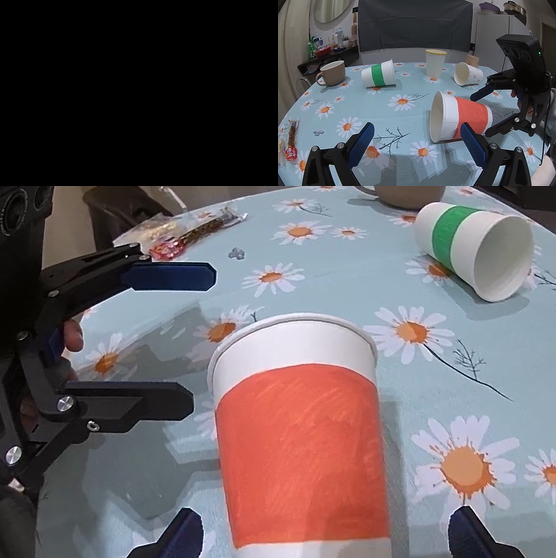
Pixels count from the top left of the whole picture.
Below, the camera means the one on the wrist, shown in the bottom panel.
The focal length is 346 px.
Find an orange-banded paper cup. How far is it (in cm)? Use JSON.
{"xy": [301, 450], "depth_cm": 10.4}
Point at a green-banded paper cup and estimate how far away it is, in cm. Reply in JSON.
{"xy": [476, 248], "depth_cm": 20.2}
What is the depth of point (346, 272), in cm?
27.3
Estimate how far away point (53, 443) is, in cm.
9.5
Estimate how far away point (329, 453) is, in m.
0.105
